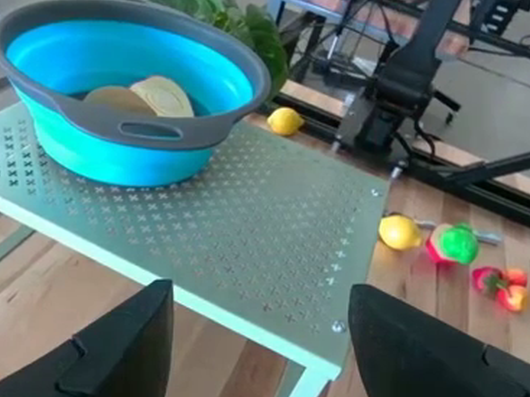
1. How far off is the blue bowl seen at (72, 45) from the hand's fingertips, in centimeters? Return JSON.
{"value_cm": 36}
